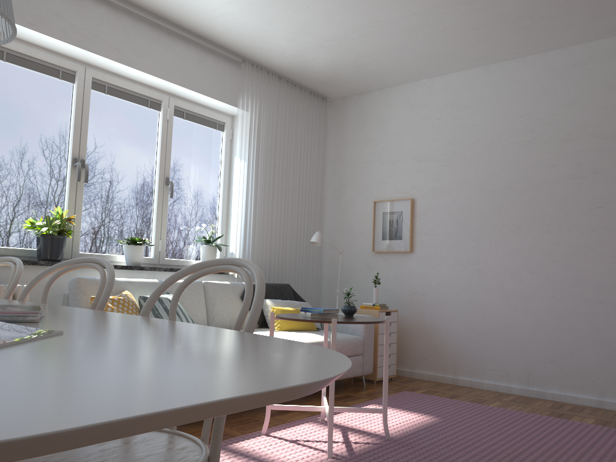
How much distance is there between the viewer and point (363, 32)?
4.33 meters

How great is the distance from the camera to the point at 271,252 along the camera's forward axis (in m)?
5.17

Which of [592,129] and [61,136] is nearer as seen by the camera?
[61,136]

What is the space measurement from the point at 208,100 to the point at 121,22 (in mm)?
981

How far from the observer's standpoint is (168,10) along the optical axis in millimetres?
4109

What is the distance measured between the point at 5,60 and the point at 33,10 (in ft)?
1.28

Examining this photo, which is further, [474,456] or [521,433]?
[521,433]

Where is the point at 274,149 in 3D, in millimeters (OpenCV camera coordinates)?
(-330, -883, 5185)

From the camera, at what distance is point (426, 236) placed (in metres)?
5.11

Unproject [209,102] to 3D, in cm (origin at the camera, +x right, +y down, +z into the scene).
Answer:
(-89, -124, 481)

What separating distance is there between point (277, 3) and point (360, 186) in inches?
86.8

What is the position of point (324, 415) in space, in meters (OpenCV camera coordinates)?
(0.10, 1.09, 3.31)

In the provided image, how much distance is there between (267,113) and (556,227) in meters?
2.77

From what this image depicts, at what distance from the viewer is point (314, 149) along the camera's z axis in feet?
18.7

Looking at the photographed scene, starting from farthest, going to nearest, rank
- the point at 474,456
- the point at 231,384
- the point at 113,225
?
the point at 113,225 → the point at 474,456 → the point at 231,384

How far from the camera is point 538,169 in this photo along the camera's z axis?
4.51 m

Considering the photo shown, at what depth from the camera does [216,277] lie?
470cm

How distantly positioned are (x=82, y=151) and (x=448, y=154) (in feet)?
10.5

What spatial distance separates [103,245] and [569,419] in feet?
11.9

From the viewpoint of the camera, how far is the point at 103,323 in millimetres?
1016

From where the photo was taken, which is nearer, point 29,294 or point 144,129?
point 29,294

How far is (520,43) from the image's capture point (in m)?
4.41

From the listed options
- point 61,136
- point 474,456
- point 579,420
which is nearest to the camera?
point 474,456
